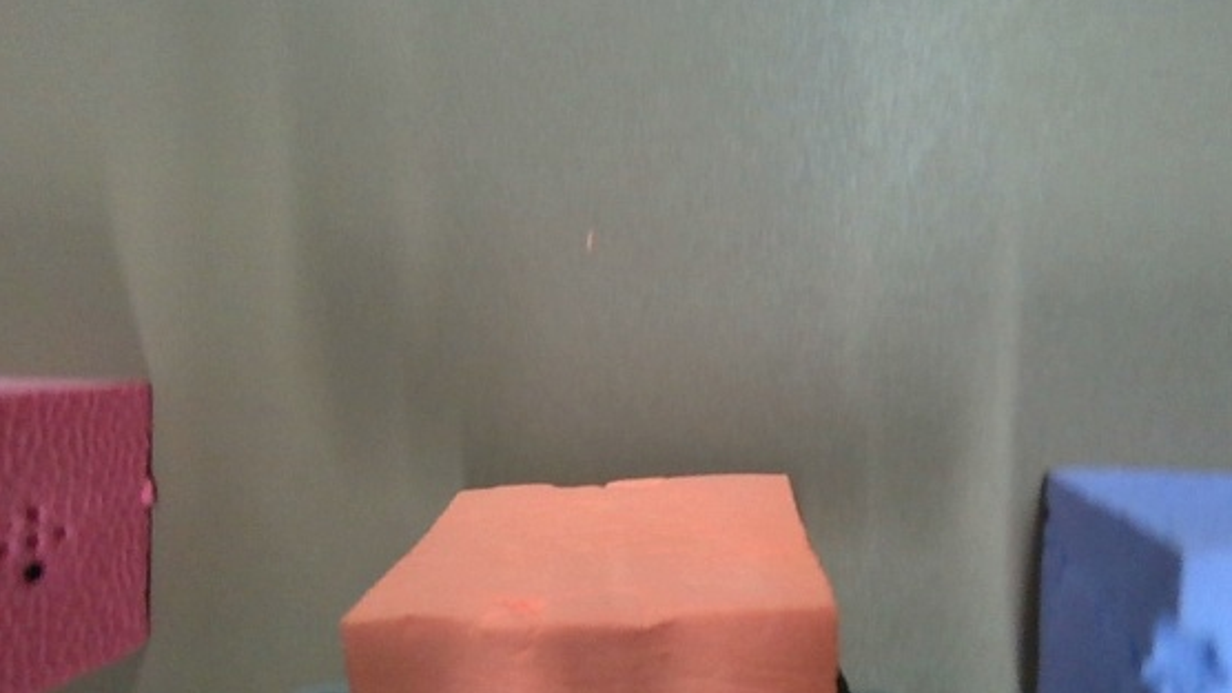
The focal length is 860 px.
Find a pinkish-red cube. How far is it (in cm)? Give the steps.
Pixel: (38, 541)
Opposite edges: (57, 381), (57, 685)
Size in the image = 685 - 381 = 304 px
Physical size: about 6.1 cm
Depth = focal length * physical size / size in the image = 860 * 6.1 / 304 = 17.3 cm
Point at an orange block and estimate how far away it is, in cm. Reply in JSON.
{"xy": [592, 674], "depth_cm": 10.8}
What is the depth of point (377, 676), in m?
0.11
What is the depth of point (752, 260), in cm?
17.3
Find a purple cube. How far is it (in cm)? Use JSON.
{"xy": [1213, 652], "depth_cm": 11.0}
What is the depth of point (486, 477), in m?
0.18
